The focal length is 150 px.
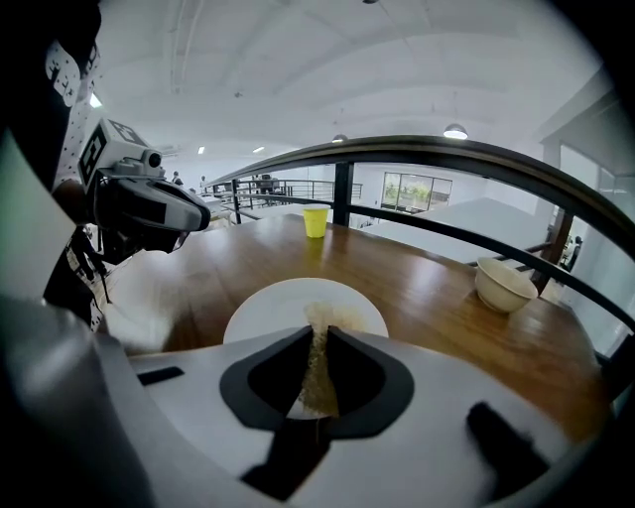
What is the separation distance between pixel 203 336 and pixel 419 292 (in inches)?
10.95

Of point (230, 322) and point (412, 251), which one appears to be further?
point (412, 251)

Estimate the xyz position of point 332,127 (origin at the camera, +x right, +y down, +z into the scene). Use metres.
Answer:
(0.383, -4.416, 4.304)

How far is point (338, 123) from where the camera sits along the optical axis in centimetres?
405.2

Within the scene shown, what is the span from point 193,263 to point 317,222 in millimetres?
289

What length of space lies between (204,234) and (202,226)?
1.268 ft

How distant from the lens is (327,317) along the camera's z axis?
122mm

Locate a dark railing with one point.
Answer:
(416,159)

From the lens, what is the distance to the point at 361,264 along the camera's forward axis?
26.5 cm

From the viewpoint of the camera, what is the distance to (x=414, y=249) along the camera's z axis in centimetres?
33.2

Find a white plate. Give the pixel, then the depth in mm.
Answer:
(288, 303), 163 mm

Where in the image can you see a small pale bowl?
(506, 283)

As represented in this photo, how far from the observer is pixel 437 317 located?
15.0cm

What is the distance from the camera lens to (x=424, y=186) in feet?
13.70

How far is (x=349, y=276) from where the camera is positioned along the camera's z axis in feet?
0.76

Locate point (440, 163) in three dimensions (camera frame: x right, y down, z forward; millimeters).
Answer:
(307, -235, 292)

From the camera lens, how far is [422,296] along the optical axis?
0.611ft

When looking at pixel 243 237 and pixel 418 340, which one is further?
pixel 243 237

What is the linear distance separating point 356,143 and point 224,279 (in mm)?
523

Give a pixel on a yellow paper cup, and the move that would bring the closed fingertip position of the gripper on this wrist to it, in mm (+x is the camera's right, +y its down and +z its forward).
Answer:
[316,220], offset (-7, -133, 251)

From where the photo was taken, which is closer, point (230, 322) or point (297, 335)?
point (297, 335)
